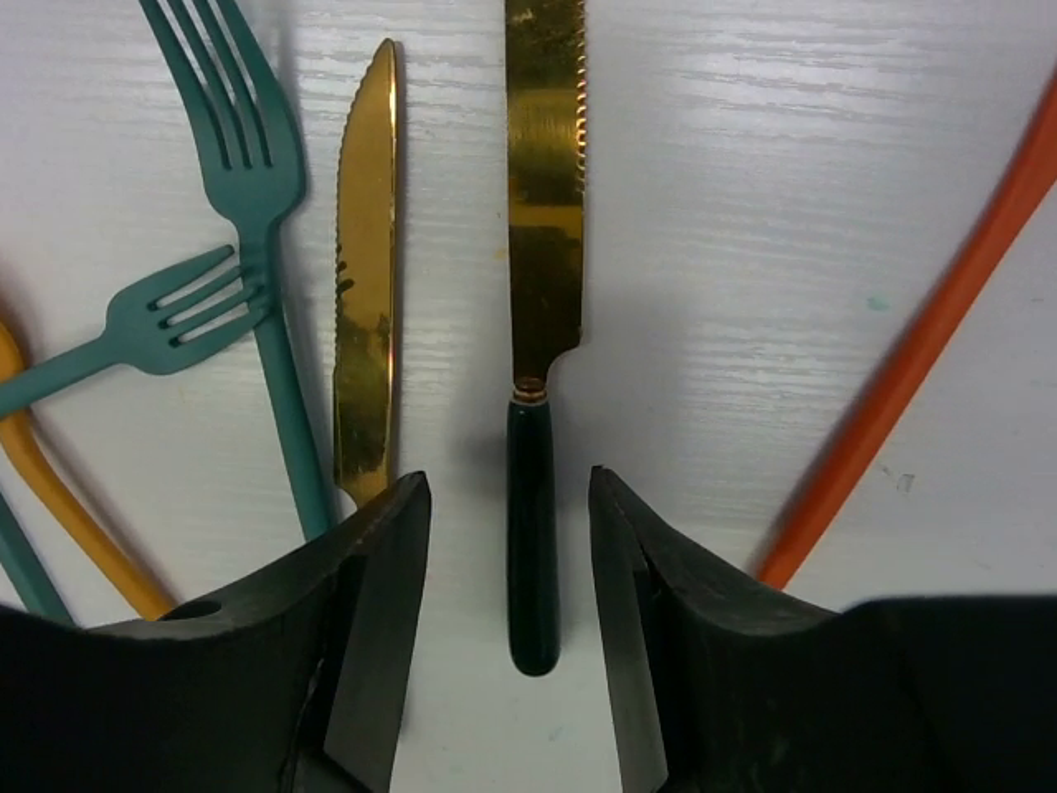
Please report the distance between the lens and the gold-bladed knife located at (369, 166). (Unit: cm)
13.8 cm.
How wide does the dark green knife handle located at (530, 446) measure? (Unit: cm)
1.2 cm.
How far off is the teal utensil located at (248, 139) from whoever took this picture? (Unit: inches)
5.4 in.
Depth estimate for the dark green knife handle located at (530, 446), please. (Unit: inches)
6.1 in.
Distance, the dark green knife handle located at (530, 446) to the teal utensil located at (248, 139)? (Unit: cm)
9.1 cm.
